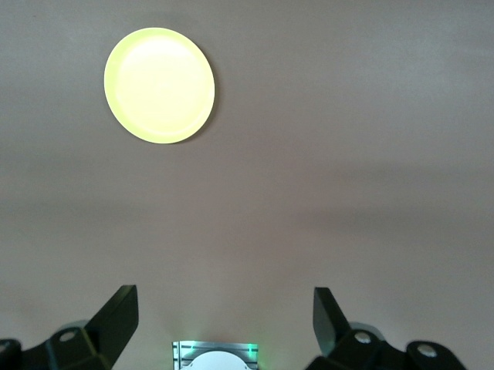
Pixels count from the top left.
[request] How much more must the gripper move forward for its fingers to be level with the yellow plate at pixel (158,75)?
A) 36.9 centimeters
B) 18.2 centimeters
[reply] A
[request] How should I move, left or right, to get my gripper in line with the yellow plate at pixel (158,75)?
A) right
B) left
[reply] B
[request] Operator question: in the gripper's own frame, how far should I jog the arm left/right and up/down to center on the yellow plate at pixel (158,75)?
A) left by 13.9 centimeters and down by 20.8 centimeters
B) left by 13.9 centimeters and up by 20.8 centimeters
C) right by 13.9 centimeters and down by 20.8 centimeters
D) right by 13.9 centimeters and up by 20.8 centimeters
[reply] B
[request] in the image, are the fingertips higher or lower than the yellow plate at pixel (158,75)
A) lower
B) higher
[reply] A
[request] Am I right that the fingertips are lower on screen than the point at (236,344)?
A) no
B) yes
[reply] A
